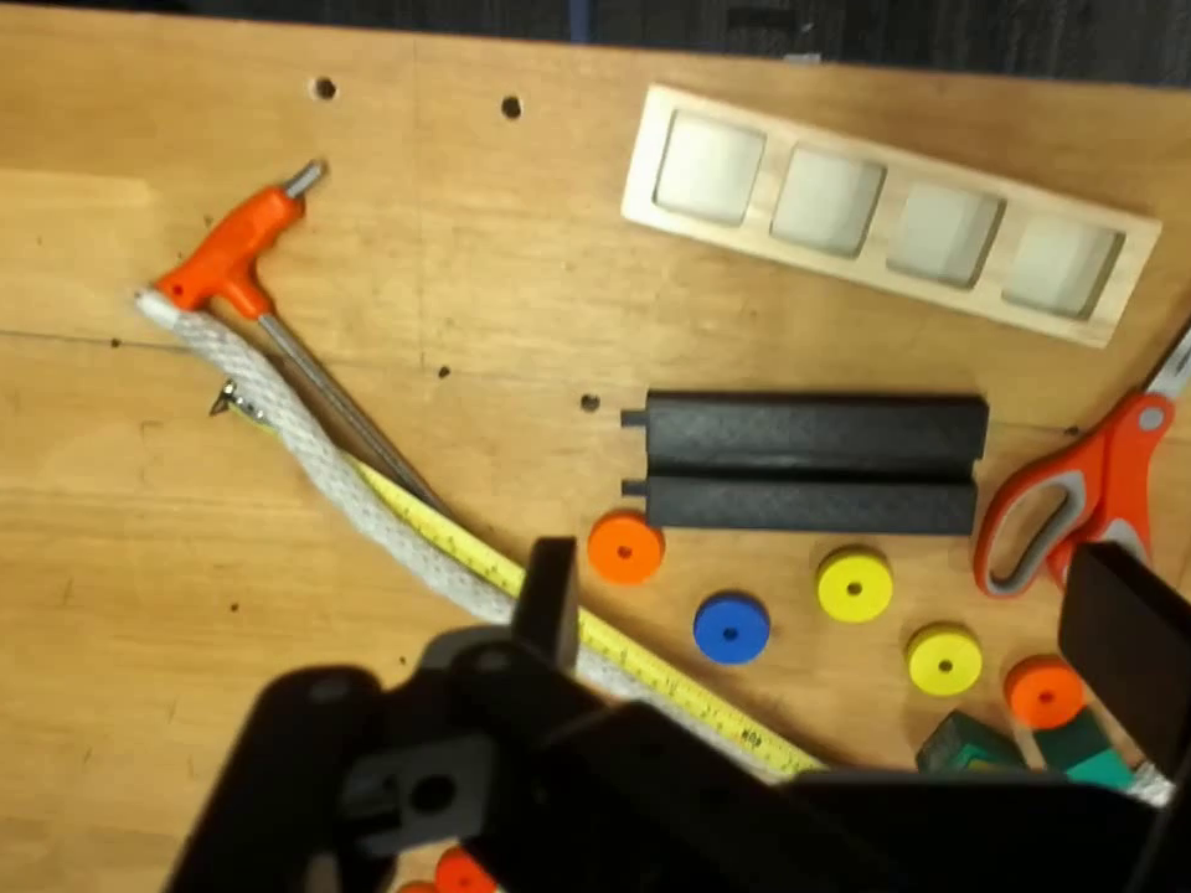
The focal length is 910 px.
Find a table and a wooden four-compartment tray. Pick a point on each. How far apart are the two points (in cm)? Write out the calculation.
Table: at (783, 703), depth ≈ 48.4 cm
Wooden four-compartment tray: at (885, 210), depth ≈ 38.5 cm
Gap across the image ≈ 23.9 cm
Depth gap = 48.4 - 38.5 = 9.9 cm
Straight-line distance = sqrt(gap across the image^2 + depth gap^2) = sqrt(23.9^2 + 9.9^2) = 25.9 cm
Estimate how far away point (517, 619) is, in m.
0.129
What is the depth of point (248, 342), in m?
0.431
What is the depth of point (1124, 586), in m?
0.139
